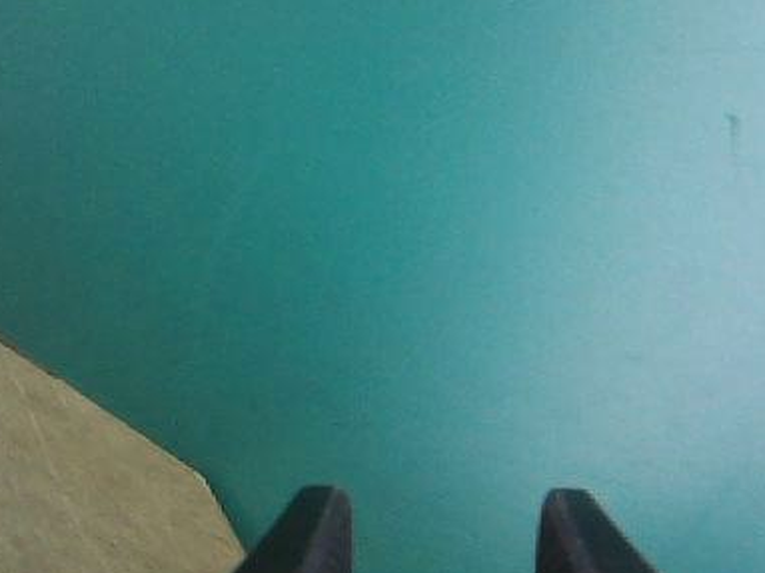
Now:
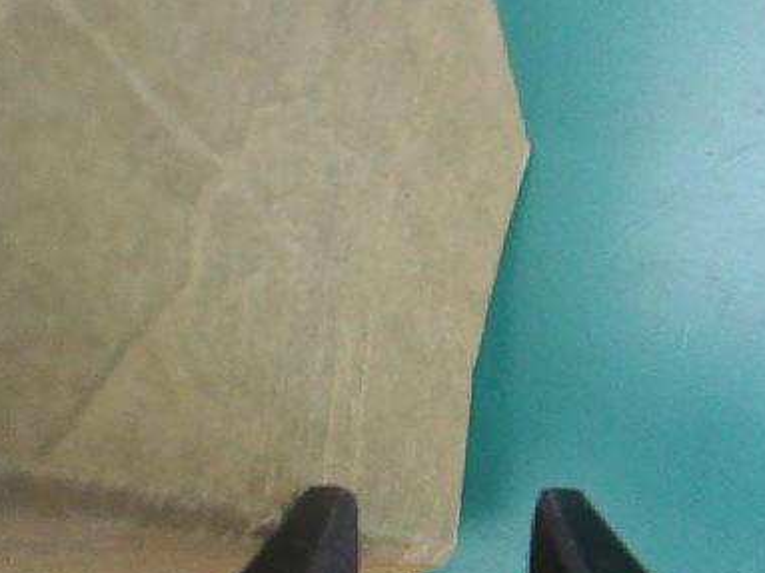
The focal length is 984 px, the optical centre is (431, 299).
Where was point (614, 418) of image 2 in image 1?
out of view
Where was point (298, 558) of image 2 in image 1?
on the gripper
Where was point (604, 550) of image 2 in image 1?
on the gripper
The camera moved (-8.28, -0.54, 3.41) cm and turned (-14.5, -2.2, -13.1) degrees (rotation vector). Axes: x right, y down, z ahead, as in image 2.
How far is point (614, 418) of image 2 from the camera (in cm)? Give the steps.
Same point in image 1: out of view, so can't triangulate
Depth ≈ 23.7 cm
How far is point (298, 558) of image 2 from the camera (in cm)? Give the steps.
Same point in image 1: it moves with the camera, so can't triangulate
Depth ≈ 9.8 cm
